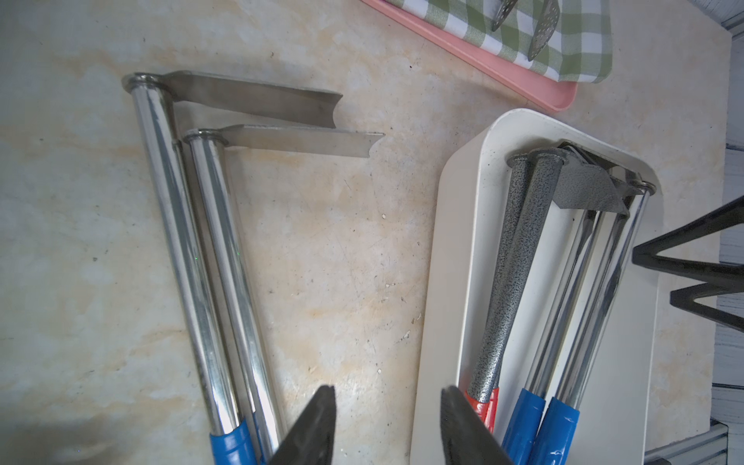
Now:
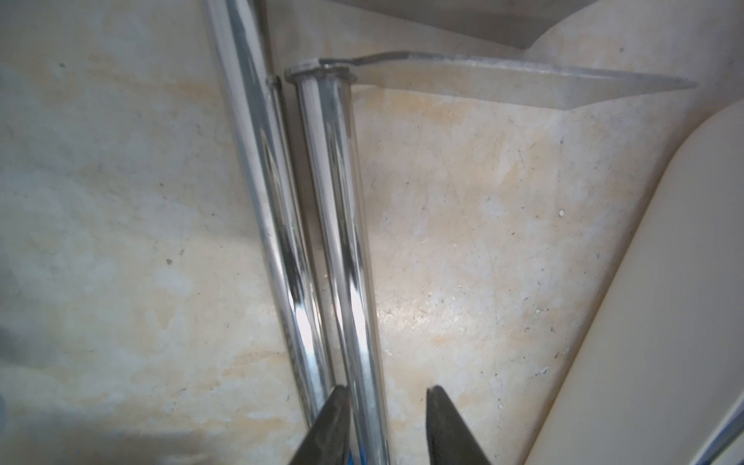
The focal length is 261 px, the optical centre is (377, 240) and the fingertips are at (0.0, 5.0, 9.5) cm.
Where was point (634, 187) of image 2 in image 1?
[427, 199]
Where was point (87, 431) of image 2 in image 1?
out of view
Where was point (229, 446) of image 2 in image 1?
[129, 432]
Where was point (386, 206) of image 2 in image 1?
[260, 215]
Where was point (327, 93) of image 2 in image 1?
[207, 147]
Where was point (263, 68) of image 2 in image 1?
[170, 138]
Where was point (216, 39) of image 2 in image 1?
[142, 122]
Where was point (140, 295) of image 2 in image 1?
[66, 286]
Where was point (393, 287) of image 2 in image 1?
[272, 271]
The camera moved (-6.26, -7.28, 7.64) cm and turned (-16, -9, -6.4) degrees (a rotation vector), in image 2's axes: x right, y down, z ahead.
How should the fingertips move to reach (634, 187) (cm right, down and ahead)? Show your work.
Same point in image 1: (427, 199)
Lens distortion: small
Without the rotation = (427, 199) rotated by (16, 9, 6.4) degrees = (487, 124)
Parallax in x = 487 − 634 = -147 px
Pixels from centre = 487 − 377 = 110 px
Depth = (focal length × move right − pixels from centre × move ahead) / parallax = (261 × (-6.26) − 110 × 7.64) / (-147) = (-1633.86 − 840.4) / (-147) = -2474.26 / (-147) = 16.8 cm
Right of the camera ≈ 16.6 cm
Down from the camera ≈ -3.2 cm
From the fingertips = (right, down, depth) − fingertips = (16.6, -3.2, 16.8) − (0.0, 5.0, 9.5) = (16.6, -8.2, 7.3) cm
Would closing now pinch that exact spot? no
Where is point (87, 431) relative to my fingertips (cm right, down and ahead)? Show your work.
Same point in image 1: out of view, so can't triangulate
Depth by eye ≈ 14.7 cm
Right of the camera ≈ -16.5 cm
Down from the camera ≈ 10.1 cm
From the fingertips = (right, down, depth) − fingertips = (-16.5, 10.1, 14.7) − (0.0, 5.0, 9.5) = (-16.5, 5.1, 5.2) cm
Would closing now pinch that exact spot? no
